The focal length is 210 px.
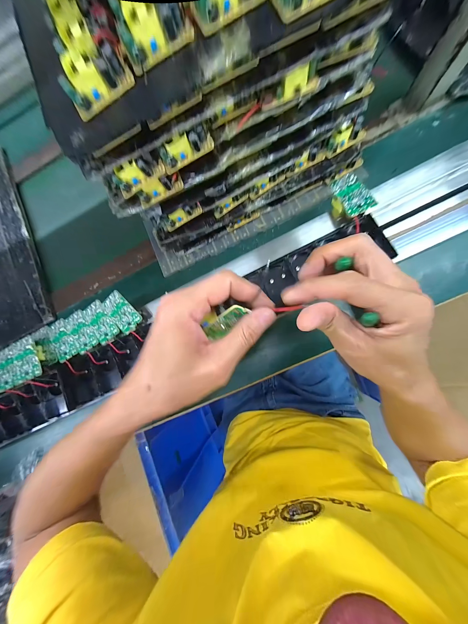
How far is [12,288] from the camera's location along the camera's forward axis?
454 mm

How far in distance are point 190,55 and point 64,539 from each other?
0.474 metres

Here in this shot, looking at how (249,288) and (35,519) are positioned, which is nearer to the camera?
(249,288)

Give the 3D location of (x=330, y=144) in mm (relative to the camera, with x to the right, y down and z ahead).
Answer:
(147, -257, 319)

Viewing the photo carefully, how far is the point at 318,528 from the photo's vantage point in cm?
20.6

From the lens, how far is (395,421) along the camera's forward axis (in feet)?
0.849

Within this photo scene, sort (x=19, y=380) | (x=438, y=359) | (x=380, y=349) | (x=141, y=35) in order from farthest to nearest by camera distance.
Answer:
1. (x=438, y=359)
2. (x=19, y=380)
3. (x=141, y=35)
4. (x=380, y=349)

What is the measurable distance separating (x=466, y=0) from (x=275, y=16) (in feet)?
0.924

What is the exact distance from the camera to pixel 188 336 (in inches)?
5.94

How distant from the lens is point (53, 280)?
46.5 centimetres

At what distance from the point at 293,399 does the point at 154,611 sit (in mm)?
348

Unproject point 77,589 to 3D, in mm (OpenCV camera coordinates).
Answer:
(-133, 235, 177)

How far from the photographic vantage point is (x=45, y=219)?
485mm

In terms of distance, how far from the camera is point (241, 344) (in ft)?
0.537

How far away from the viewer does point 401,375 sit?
170 mm

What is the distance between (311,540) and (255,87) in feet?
1.469

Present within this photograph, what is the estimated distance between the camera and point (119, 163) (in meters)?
0.239

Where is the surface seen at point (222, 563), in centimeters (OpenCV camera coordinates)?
(-1.2, 26.2, 21.7)

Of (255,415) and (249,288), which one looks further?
(255,415)

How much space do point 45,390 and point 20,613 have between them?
0.243 meters

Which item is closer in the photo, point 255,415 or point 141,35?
point 141,35

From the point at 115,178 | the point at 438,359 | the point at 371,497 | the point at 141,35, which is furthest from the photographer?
the point at 438,359

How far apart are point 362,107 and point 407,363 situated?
0.332 meters
